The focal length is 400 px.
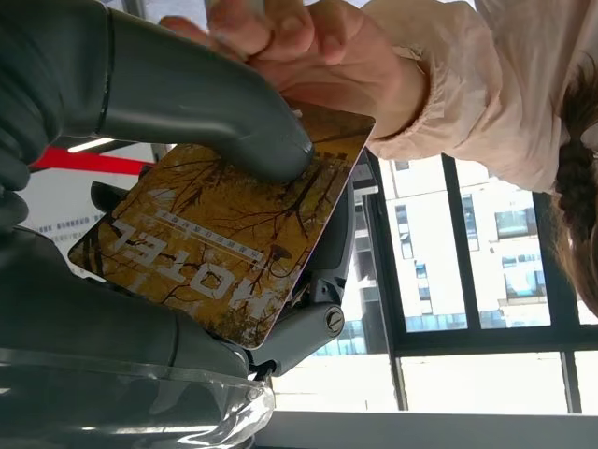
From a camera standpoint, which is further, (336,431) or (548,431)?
(336,431)

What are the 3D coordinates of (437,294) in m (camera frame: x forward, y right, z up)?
(3.315, 1.151, -0.578)

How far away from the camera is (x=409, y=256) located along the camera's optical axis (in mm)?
3387

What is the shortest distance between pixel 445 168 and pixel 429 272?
86.2 centimetres

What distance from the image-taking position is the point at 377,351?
356.9 centimetres

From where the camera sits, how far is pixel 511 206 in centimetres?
310.3

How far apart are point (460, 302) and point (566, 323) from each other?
75.8 cm

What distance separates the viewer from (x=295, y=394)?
3.876 m

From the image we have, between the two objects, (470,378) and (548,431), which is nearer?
(548,431)

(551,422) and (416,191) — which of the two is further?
(416,191)

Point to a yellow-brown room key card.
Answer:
(225,243)

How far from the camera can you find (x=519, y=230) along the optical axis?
10.126 feet

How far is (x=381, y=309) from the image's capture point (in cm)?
343.4

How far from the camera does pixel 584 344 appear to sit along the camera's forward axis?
2908mm

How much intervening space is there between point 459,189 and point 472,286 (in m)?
0.792

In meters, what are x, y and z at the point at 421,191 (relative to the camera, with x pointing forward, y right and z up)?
(3.338, 1.021, 0.275)

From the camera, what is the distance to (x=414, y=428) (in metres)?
2.778

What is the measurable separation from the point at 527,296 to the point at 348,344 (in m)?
1.538
